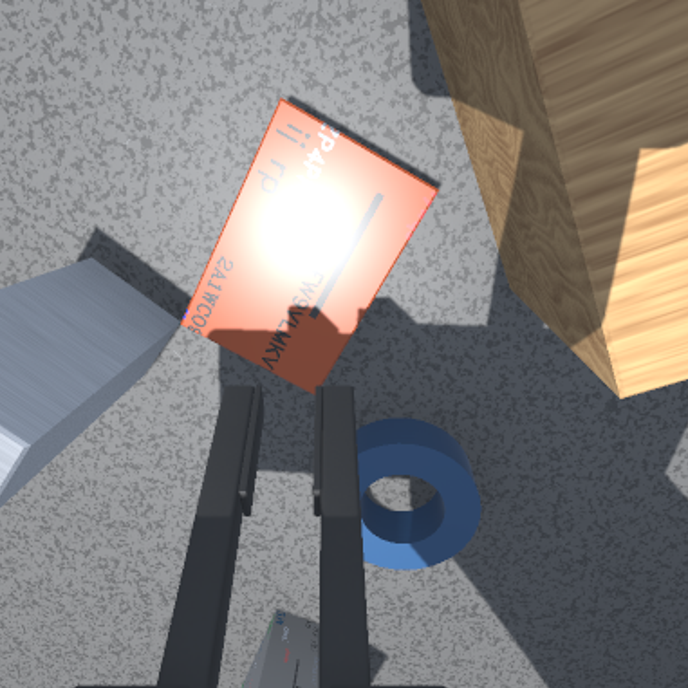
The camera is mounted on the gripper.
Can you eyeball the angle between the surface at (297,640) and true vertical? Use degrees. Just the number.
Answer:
0
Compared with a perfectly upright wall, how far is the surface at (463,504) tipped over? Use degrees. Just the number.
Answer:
90
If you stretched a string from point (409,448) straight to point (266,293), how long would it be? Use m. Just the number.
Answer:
0.075
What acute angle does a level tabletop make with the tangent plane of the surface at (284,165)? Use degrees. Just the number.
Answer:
0
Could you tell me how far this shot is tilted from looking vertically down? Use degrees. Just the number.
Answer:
21
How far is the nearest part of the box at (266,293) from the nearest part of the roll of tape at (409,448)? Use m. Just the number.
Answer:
0.025
